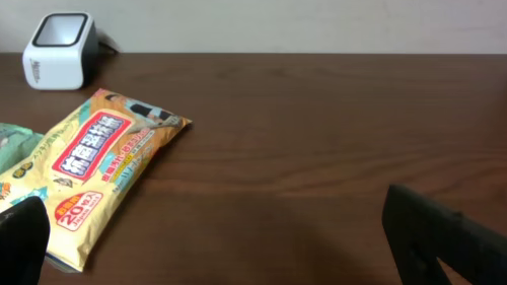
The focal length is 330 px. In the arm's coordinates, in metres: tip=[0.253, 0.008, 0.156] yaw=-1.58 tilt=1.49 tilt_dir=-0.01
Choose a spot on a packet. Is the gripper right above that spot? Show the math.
Packet: at (4, 144)
Where the gripper would land: below the picture
Gap right in the picture ≈ -0.206 m
Gap up in the picture ≈ 0.196 m
Picture right, in the arm's axes = (cos(yaw), sin(yaw)) = (cos(-1.58), sin(-1.58)) = (-0.009, -1.000)
Picture up, in the arm's axes = (-sin(yaw), cos(yaw)) = (1.000, -0.009)
Move = gap right × picture right + gap up × picture up = -0.206 × (-0.009, -1.000) + 0.196 × (1.000, -0.009) = (0.198, 0.204) m
New position = tip + move = (0.253, 0.008) + (0.198, 0.204) = (0.451, 0.212) m
Distance to move = √(0.198² + 0.204²) = 0.284 m
Lined up (within 0.02 m)? 0.284 ≥ 0.02, so no
